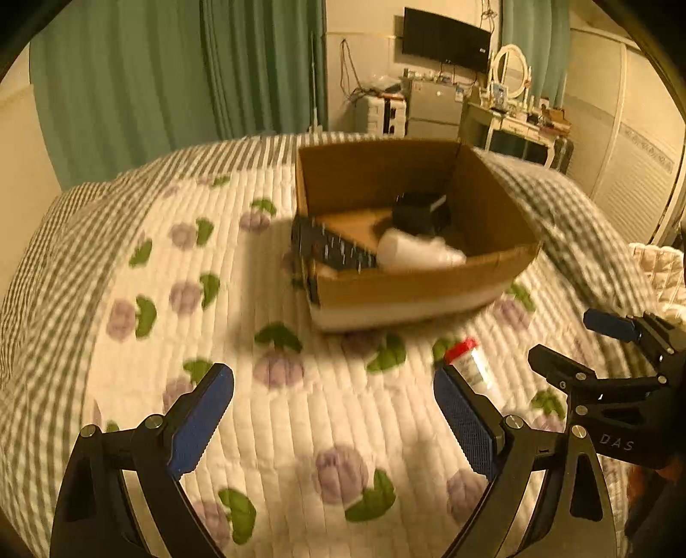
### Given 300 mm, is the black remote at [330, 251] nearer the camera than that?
Yes

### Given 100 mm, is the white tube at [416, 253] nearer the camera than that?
No

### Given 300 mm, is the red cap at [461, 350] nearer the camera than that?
Yes

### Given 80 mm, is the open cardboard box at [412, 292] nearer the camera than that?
No

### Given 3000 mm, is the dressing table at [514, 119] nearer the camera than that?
Yes

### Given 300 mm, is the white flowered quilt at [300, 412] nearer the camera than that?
Yes

